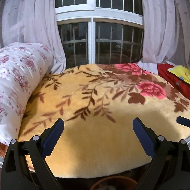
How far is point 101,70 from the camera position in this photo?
66.1 cm

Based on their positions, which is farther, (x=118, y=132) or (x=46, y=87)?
(x=46, y=87)

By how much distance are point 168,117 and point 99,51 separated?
0.748 metres

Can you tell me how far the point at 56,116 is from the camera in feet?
0.996

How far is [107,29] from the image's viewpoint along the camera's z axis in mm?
649

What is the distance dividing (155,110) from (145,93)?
0.130m

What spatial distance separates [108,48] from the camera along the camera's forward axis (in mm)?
758

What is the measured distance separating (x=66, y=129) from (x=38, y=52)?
0.454m

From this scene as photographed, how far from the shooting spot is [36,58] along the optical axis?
374 millimetres

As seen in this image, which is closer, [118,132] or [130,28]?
[118,132]

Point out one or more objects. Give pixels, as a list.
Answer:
- red pillow (187, 87)

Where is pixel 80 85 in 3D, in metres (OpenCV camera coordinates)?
(-0.078, -0.053, 0.496)

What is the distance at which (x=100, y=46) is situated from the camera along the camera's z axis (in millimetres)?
738

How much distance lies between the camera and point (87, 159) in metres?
0.180

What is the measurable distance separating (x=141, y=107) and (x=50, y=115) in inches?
14.59

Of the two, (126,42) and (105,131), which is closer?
(105,131)

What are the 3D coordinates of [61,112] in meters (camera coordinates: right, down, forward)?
(-0.130, 0.066, 0.330)

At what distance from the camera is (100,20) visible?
49.5cm
